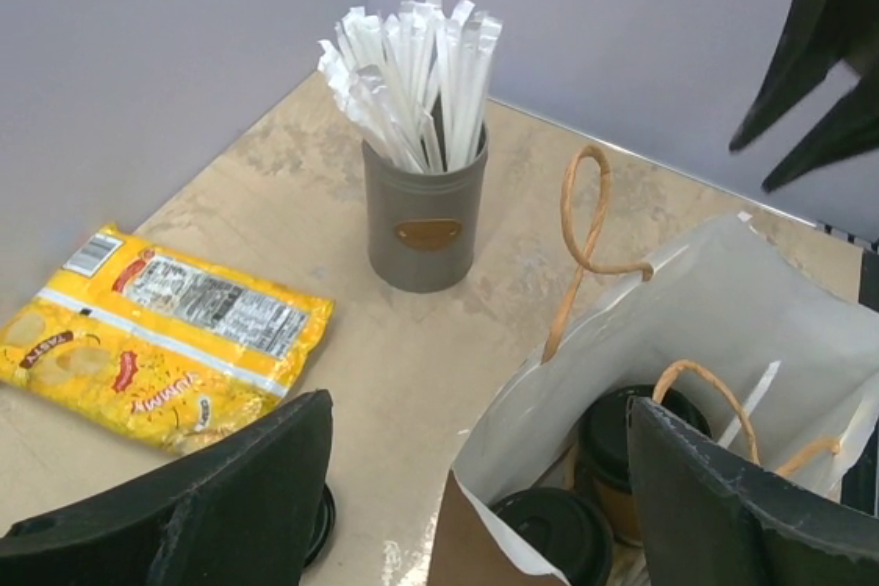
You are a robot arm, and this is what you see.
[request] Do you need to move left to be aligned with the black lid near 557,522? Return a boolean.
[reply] False
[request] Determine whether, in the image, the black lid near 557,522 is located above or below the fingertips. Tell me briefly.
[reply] In the image, the black lid near 557,522 is below the fingertips.
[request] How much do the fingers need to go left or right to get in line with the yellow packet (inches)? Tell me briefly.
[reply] It's 10.5in to the left.
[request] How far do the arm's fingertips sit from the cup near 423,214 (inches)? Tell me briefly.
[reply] Looks like 14.8in.
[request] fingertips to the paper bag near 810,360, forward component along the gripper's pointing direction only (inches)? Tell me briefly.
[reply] 4.7in along the approach axis.
